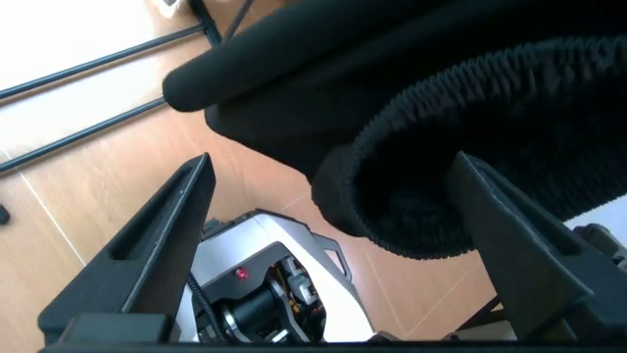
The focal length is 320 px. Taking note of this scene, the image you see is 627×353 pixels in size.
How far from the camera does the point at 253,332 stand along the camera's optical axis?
845mm

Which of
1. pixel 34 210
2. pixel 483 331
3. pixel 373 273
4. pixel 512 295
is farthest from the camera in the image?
pixel 373 273

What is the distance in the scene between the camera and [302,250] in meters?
0.89

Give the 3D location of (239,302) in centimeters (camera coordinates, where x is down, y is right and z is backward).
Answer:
(34.9, -19.8, -87.2)

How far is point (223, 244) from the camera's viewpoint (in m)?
0.81

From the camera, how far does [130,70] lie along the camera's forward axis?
944 mm

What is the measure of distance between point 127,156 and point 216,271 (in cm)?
44.0

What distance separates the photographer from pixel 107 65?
3.006 feet

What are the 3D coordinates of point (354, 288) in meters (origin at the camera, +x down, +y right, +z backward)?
(0.348, 0.130, -0.978)

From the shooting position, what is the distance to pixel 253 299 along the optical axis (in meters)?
0.89

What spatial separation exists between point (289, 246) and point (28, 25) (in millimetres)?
909

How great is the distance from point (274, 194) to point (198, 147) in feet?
1.00

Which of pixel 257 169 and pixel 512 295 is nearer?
pixel 512 295

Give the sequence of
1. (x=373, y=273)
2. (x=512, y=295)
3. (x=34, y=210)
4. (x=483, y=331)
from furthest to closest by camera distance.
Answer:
(x=373, y=273) > (x=34, y=210) > (x=483, y=331) > (x=512, y=295)

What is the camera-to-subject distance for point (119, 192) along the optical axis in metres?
0.91

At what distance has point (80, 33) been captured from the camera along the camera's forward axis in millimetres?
891

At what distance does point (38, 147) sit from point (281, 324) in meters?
0.79

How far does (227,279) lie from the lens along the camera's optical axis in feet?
2.64

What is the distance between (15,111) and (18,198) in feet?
0.74

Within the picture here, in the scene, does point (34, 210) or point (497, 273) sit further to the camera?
point (34, 210)

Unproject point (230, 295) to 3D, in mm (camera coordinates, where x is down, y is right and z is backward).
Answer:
(307, -207, -812)

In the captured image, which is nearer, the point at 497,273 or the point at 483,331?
the point at 497,273

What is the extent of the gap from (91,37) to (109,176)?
0.40 metres
